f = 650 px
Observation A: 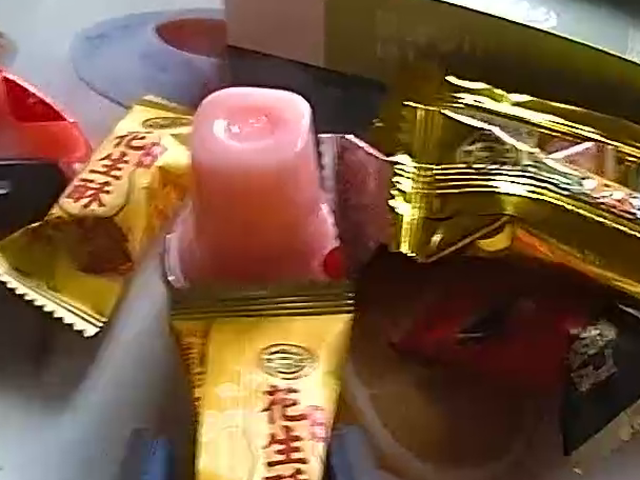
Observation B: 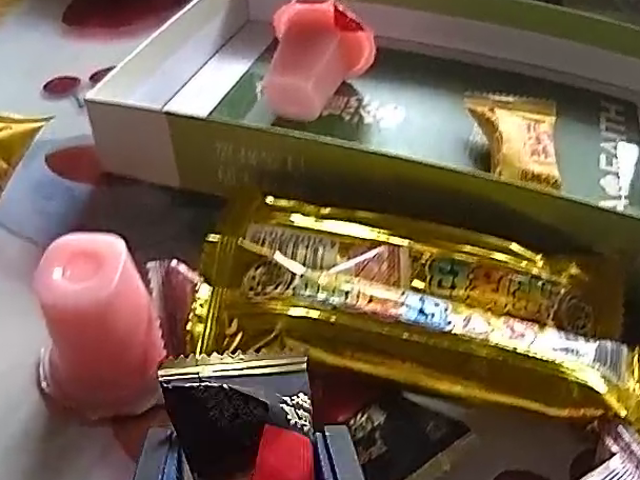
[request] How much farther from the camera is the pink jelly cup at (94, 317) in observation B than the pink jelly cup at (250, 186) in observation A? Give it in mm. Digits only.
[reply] 36
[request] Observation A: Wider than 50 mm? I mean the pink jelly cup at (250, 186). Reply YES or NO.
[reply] NO
